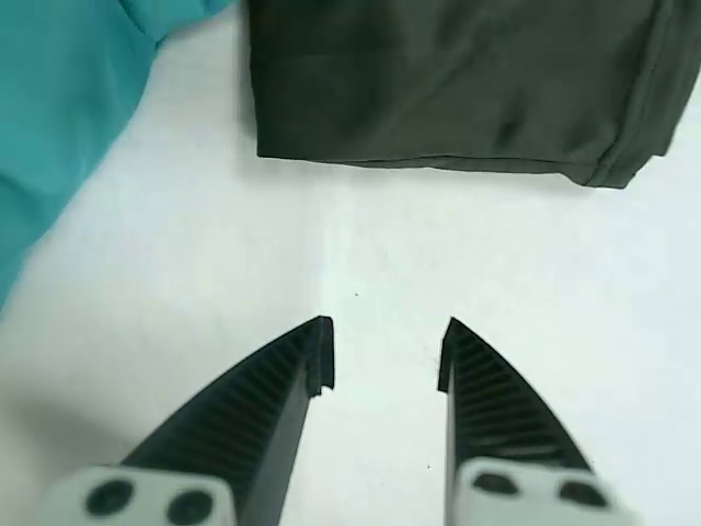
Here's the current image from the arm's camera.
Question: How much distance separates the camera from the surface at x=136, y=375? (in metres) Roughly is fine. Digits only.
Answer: 0.24

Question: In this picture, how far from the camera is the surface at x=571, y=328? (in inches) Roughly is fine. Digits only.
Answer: 9

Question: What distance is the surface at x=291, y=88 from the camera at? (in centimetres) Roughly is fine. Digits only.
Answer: 18

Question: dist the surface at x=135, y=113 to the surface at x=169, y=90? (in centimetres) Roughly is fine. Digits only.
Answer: 2

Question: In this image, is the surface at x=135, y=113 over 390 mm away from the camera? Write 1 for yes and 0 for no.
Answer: 0

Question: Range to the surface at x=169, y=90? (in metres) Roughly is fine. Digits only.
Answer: 0.20

